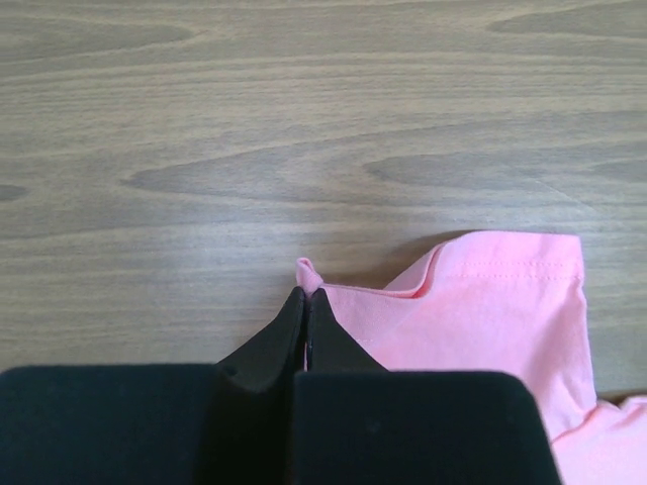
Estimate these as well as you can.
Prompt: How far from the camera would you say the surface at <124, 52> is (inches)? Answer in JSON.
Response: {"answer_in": 7.7}

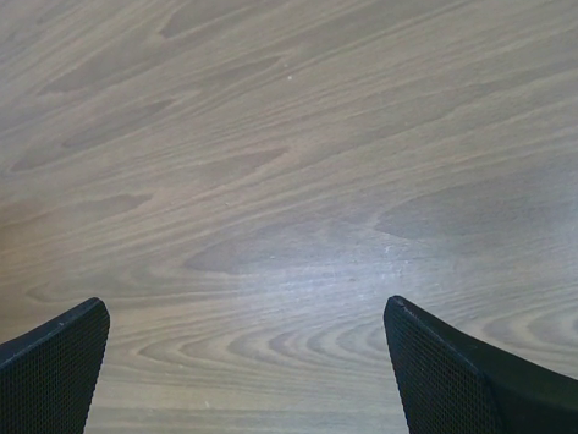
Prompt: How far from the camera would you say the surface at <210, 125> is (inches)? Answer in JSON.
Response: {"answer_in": 15.2}

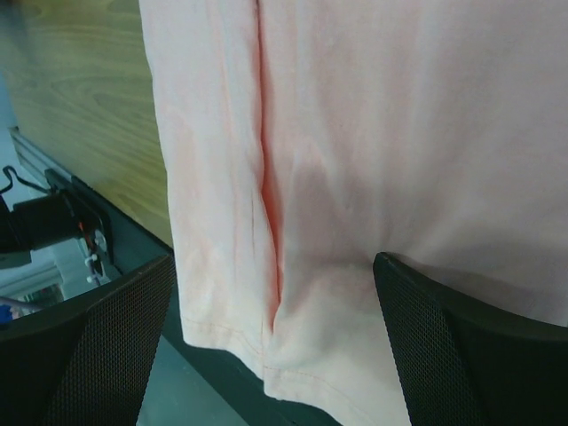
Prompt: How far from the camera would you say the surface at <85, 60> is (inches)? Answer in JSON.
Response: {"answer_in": 11.6}

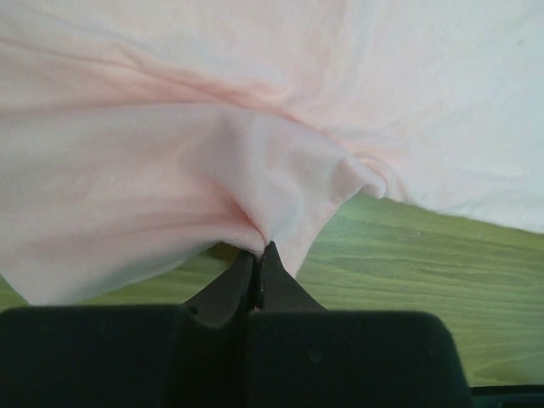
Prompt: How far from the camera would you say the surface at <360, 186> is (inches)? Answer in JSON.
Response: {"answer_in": 7.3}

